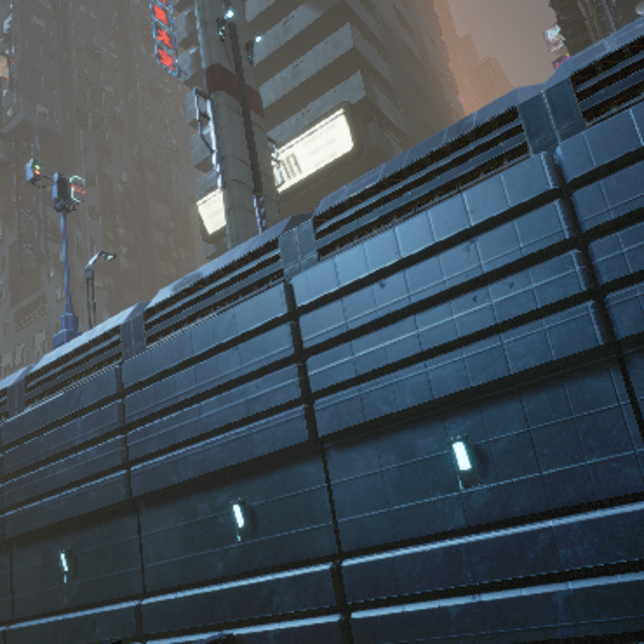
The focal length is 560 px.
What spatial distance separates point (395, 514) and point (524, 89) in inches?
339

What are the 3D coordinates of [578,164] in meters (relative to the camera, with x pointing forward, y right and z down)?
(8.87, 4.26, -2.59)

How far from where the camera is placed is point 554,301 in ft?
28.4

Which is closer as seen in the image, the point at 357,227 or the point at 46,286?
the point at 357,227

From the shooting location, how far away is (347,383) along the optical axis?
1106cm

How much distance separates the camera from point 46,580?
16.5 metres

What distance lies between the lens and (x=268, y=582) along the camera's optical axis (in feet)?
36.9

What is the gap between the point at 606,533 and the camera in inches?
293

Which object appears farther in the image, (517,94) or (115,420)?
(115,420)

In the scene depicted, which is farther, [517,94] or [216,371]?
[216,371]

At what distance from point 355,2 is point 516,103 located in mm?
24759

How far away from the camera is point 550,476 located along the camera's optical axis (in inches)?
328

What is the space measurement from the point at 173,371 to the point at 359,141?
16911 millimetres

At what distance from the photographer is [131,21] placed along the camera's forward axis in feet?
201

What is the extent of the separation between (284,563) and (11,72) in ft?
175

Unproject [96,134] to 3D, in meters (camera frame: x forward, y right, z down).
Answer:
(52.12, -18.15, -15.29)

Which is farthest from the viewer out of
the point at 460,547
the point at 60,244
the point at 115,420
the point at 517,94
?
the point at 60,244

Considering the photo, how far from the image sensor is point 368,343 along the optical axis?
1085cm

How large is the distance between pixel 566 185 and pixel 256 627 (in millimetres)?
10496

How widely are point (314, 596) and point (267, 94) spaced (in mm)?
28215

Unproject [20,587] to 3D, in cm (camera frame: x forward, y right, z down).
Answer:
(1720, -856, 778)

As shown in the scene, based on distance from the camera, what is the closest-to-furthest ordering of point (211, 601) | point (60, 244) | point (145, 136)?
point (211, 601), point (60, 244), point (145, 136)

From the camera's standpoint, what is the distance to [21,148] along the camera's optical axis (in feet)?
165
